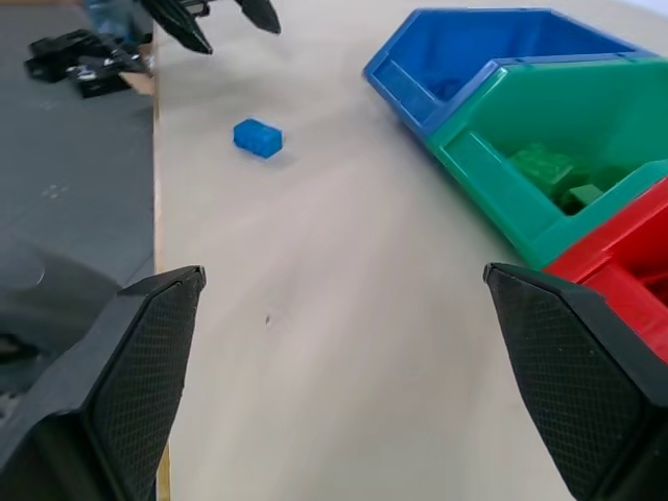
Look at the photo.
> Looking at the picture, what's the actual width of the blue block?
2.4 centimetres
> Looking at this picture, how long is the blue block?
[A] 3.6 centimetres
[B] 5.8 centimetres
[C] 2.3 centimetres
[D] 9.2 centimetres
[A] 3.6 centimetres
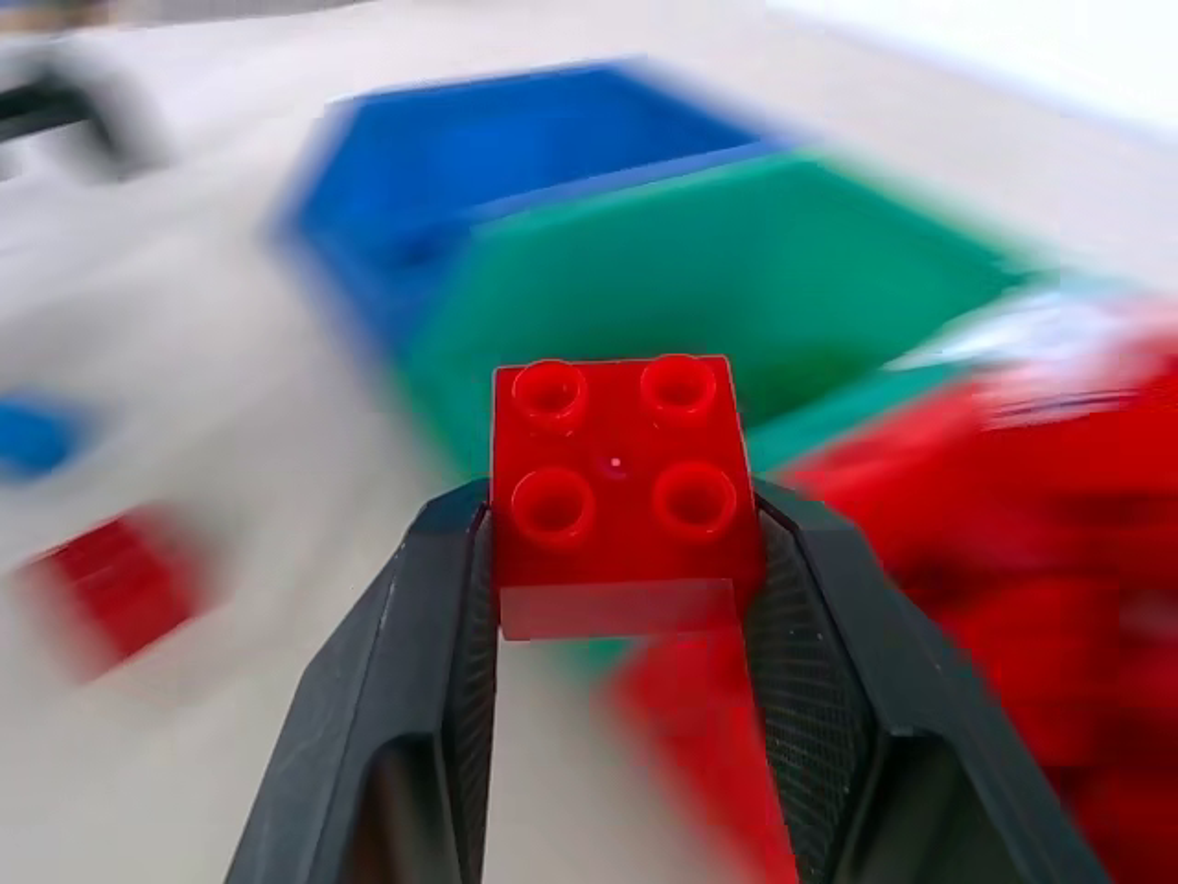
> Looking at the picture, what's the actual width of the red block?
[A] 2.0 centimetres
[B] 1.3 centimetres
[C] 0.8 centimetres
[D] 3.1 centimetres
[D] 3.1 centimetres
